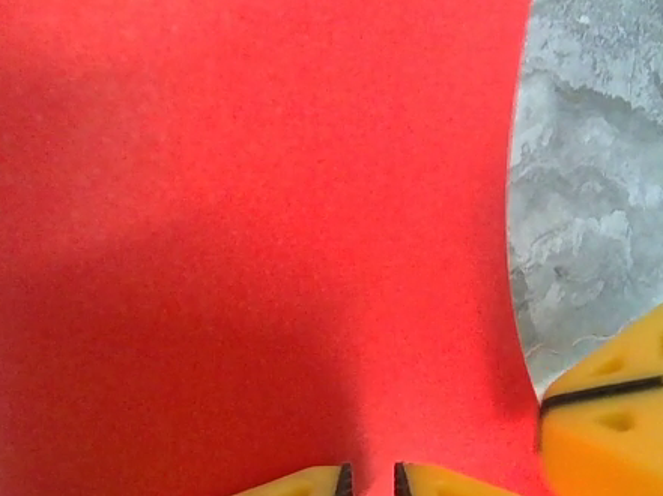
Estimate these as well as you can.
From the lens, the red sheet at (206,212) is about 2.9 inches away.
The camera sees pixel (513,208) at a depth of 4.5 inches.
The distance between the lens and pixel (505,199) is 4.2 inches.
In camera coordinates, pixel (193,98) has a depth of 2.8 inches.
